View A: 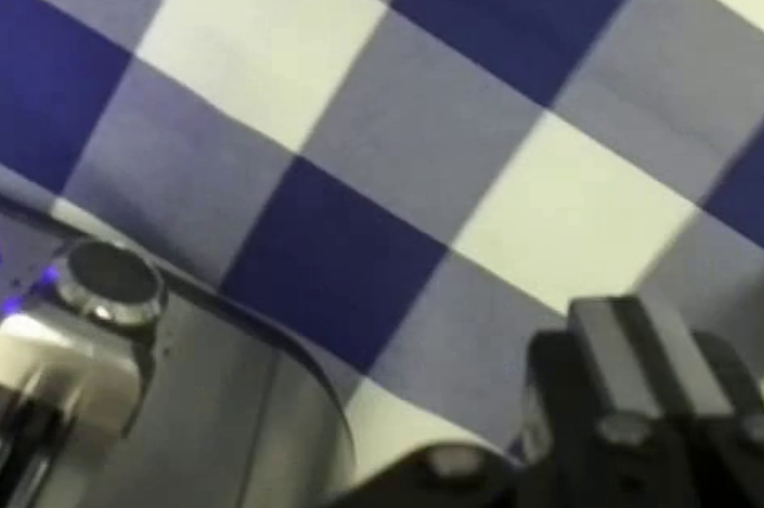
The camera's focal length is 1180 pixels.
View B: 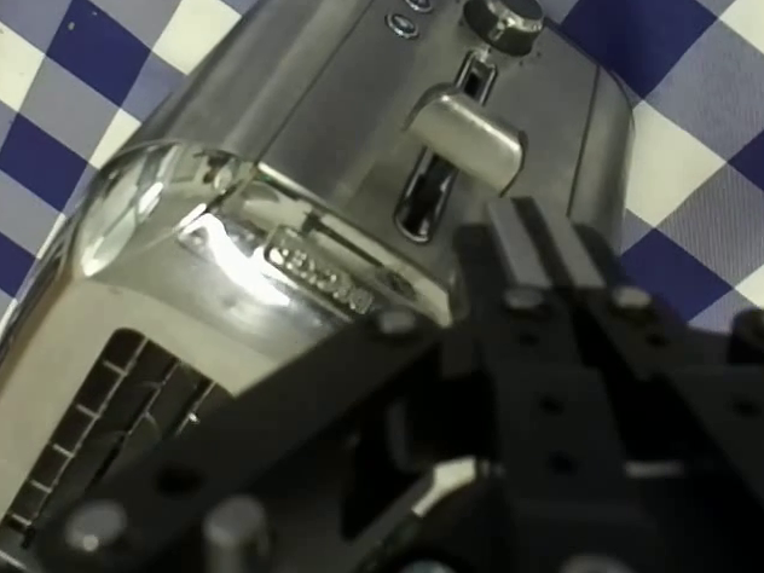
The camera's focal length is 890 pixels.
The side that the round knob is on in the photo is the right.
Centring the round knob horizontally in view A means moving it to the right.
